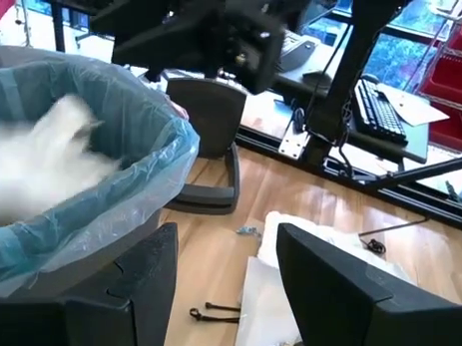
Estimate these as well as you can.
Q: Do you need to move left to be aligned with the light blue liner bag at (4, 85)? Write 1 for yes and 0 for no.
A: 1
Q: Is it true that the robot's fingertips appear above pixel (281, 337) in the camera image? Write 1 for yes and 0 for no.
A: 1
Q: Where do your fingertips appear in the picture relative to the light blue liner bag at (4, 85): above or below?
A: below
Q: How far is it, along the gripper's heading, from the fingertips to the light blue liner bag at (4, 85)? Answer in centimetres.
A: 20.2 cm
